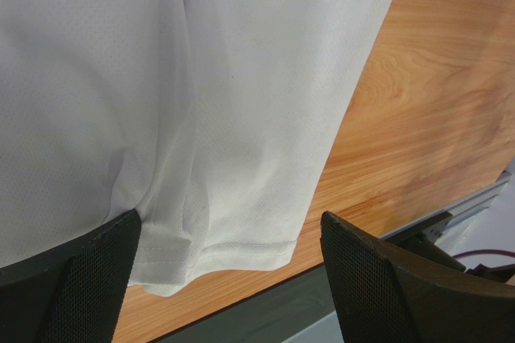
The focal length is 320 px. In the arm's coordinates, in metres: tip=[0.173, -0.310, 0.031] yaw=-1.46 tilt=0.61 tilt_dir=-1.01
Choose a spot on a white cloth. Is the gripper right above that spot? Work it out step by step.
White cloth: at (105, 107)
Going straight down, the gripper lands at: (204, 191)
Error right in the picture ≈ -0.039 m
Error up in the picture ≈ 0.055 m
Picture right, in the arm's axes = (cos(yaw), sin(yaw)) = (cos(-1.46), sin(-1.46)) = (0.111, -0.994)
Picture up, in the arm's axes = (-sin(yaw), cos(yaw)) = (0.994, 0.111)
Move = error right × picture right + error up × picture up = -0.039 × (0.111, -0.994) + 0.055 × (0.994, 0.111) = (0.050, 0.045) m
New position = tip + move = (0.173, -0.310) + (0.050, 0.045) = (0.223, -0.265) m
Length of the move = √(0.050² + 0.045²) = 0.067 m
Lined up (within 0.02 m)? 0.067 ≥ 0.02, so no
